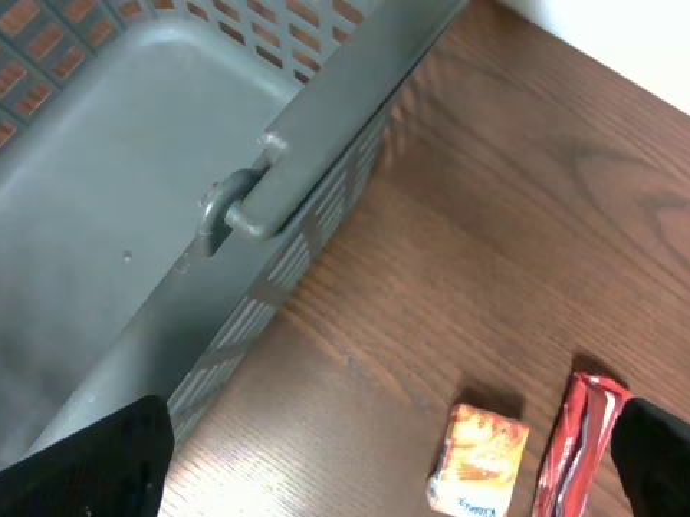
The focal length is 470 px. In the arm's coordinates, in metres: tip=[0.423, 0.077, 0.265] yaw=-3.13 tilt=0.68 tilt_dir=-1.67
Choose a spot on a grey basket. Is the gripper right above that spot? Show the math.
Grey basket: at (99, 306)
Going straight down, the gripper lands at: (356, 380)
Offset right in the picture ≈ -0.196 m
Offset up in the picture ≈ 0.053 m
Picture right, in the arm's axes = (cos(yaw), sin(yaw)) = (cos(-3.13), sin(-3.13)) = (-1.000, -0.012)
Picture up, in the arm's axes = (-sin(yaw), cos(yaw)) = (0.012, -1.000)
Move = offset right · picture right + offset up · picture up = -0.196 · (-1.000, -0.012) + 0.053 · (0.012, -1.000) = (0.197, -0.051) m
Target = tip + move = (0.423, 0.077) + (0.197, -0.051) = (0.620, 0.026) m
Distance to move = √(0.197² + (-0.051)²) = 0.203 m
Lined up (within 0.02 m)? 0.203 ≥ 0.02, so no
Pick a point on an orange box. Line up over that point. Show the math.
Orange box: at (469, 490)
Going straight down, the gripper lands at: (356, 380)
Offset right in the picture ≈ 0.079 m
Offset up in the picture ≈ -0.073 m
Picture right, in the arm's axes = (cos(yaw), sin(yaw)) = (cos(-3.13), sin(-3.13)) = (-1.000, -0.012)
Picture up, in the arm's axes = (-sin(yaw), cos(yaw)) = (0.012, -1.000)
Move = offset right · picture right + offset up · picture up = 0.079 · (-1.000, -0.012) + (-0.073) · (0.012, -1.000) = (-0.080, 0.072) m
Target = tip + move = (0.423, 0.077) + (-0.080, 0.072) = (0.343, 0.149) m
Distance to move = √((-0.080)² + 0.072²) = 0.108 m
Lined up before moving (within 0.02 m)? 0.108 ≥ 0.02, so no
